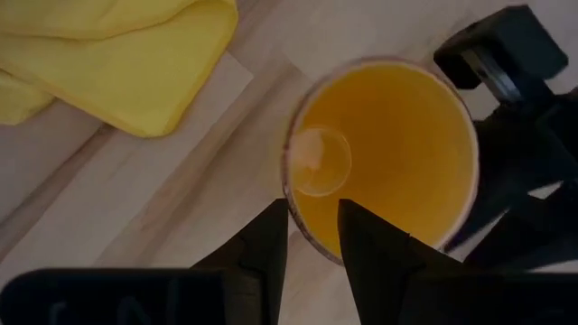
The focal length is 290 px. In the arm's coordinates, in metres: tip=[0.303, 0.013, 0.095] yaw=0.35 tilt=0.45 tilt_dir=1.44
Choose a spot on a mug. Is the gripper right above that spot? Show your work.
Mug: at (384, 159)
Going straight down, the gripper lands at: (274, 199)
Offset right in the picture ≈ 0.048 m
Offset up in the picture ≈ 0.025 m
Picture right, in the arm's axes = (cos(yaw), sin(yaw)) = (cos(0.35), sin(0.35)) = (0.939, 0.343)
Picture up, in the arm's axes = (-sin(yaw), cos(yaw)) = (-0.343, 0.939)
Move = offset right * picture right + offset up * picture up = 0.048 * (0.939, 0.343) + 0.025 * (-0.343, 0.939) = (0.036, 0.040) m
New position = tip + move = (0.303, 0.013) + (0.036, 0.040) = (0.339, 0.053) m
Length of the move = sqrt(0.036^2 + 0.040^2) = 0.054 m
Lined up (within 0.02 m)? 0.054 >= 0.02, so no
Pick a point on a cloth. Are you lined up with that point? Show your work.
Cloth: at (117, 55)
Going straight down, the gripper lands at: (274, 199)
Offset right in the picture ≈ -0.099 m
Offset up in the picture ≈ 0.088 m
Picture right, in the arm's axes = (cos(yaw), sin(yaw)) = (cos(0.35), sin(0.35)) = (0.939, 0.343)
Picture up, in the arm's axes = (-sin(yaw), cos(yaw)) = (-0.343, 0.939)
Move = offset right * picture right + offset up * picture up = -0.099 * (0.939, 0.343) + 0.088 * (-0.343, 0.939) = (-0.123, 0.049) m
New position = tip + move = (0.303, 0.013) + (-0.123, 0.049) = (0.180, 0.062) m
Length of the move = sqrt((-0.123)^2 + 0.049^2) = 0.132 m
Lined up (within 0.02 m)? 0.132 >= 0.02, so no
